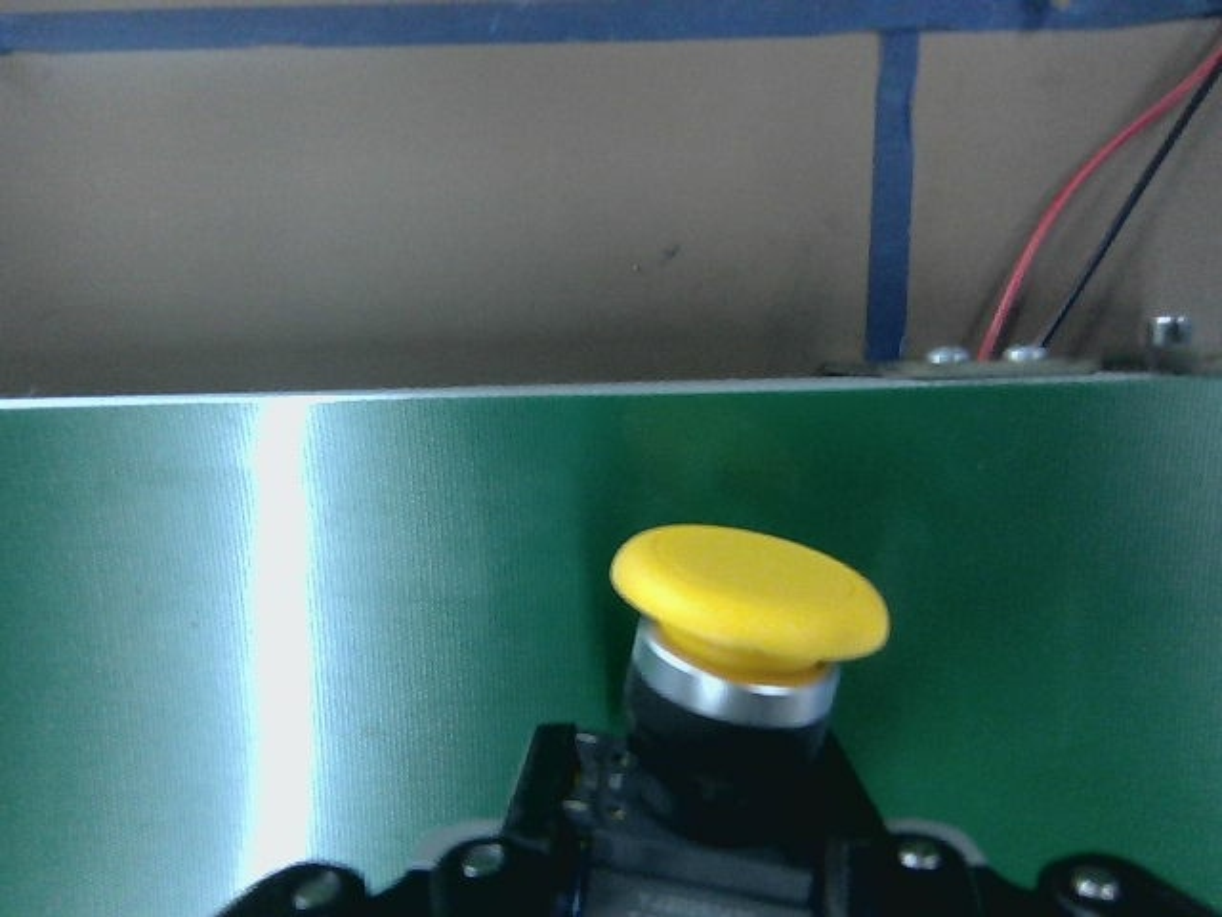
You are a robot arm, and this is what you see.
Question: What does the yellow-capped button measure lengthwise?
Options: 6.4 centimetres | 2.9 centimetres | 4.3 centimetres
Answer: 4.3 centimetres

